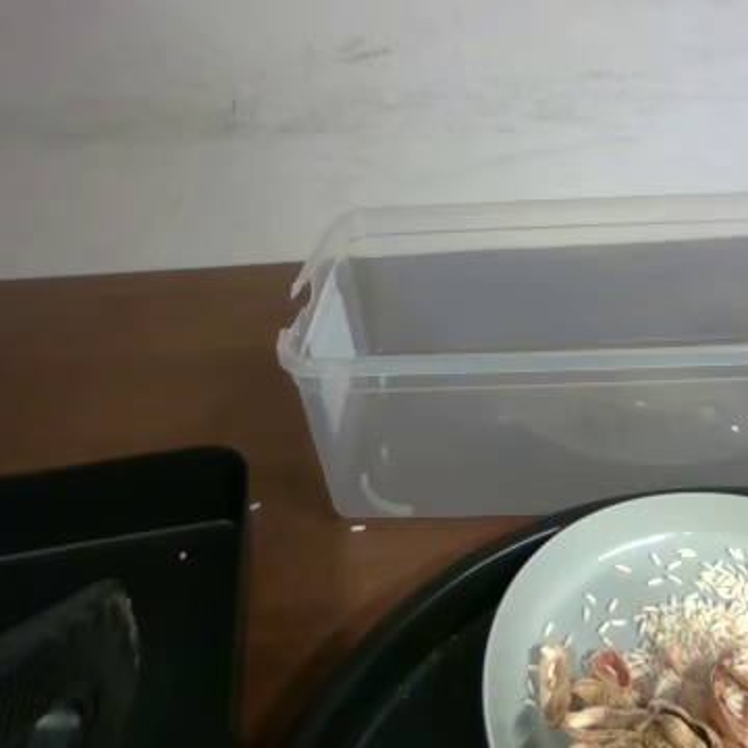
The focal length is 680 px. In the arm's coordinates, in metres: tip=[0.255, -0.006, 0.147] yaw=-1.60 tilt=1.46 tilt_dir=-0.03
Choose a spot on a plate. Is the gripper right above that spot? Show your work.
Plate: at (676, 584)
Spot straight below the gripper: below the picture
Gap right in the picture ~ 0.084 m
Gap up in the picture ~ 0.132 m
Picture right, in the arm's axes = (cos(yaw), sin(yaw)) = (cos(-1.60), sin(-1.60)) = (-0.029, -1.000)
Picture up, in the arm's axes = (-sin(yaw), cos(yaw)) = (1.000, -0.029)
Move = gap right * picture right + gap up * picture up = 0.084 * (-0.029, -1.000) + 0.132 * (1.000, -0.029) = (0.130, -0.088) m
New position = tip + move = (0.255, -0.006) + (0.130, -0.088) = (0.385, -0.094) m
Distance to move = sqrt(0.130**2 + (-0.088)**2) = 0.157 m
Lined up (within 0.02 m)? 0.157 >= 0.02, so no
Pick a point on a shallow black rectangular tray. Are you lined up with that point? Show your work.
Shallow black rectangular tray: at (11, 562)
Spot straight below the gripper: below the picture
Gap right in the picture ~ -0.223 m
Gap up in the picture ~ 0.160 m
Picture right, in the arm's axes = (cos(yaw), sin(yaw)) = (cos(-1.60), sin(-1.60)) = (-0.029, -1.000)
Picture up, in the arm's axes = (-sin(yaw), cos(yaw)) = (1.000, -0.029)
Move = gap right * picture right + gap up * picture up = -0.223 * (-0.029, -1.000) + 0.160 * (1.000, -0.029) = (0.166, 0.218) m
New position = tip + move = (0.255, -0.006) + (0.166, 0.218) = (0.421, 0.212) m
Distance to move = sqrt(0.166**2 + 0.218**2) = 0.274 m
Lined up (within 0.02 m)? 0.274 >= 0.02, so no
